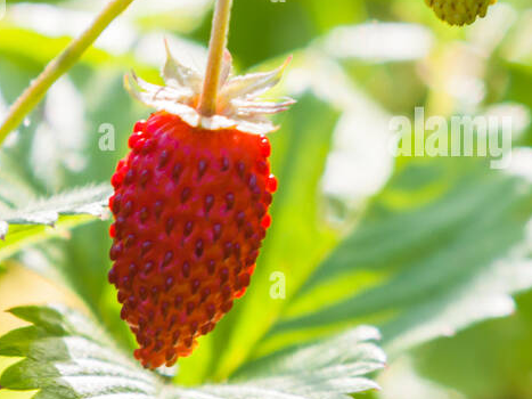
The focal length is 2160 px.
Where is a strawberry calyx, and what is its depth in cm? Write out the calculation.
Position in the image: (227, 100)
Edges: (125, 86), (292, 104)
Size in the image = √((292 - 125)² + (104 - 86)²) = 168 px
Real size ≈ 1.1 cm
Distance from the camera = focal length × real size / size in the image = 2160 × 1.1 / 168 = 14.1 cm
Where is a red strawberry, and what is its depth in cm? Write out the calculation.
Position in the image: (189, 209)
Edges: (157, 366), (226, 57)
Size in the image = √((226 - 157)² + (366 - 57)²) = 317 px
Real size ≈ 2.1 cm
Distance from the camera = focal length × real size / size in the image = 2160 × 2.1 / 317 = 14.3 cm
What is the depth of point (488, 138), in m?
0.184
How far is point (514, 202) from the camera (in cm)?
17.2
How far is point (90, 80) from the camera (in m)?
0.177
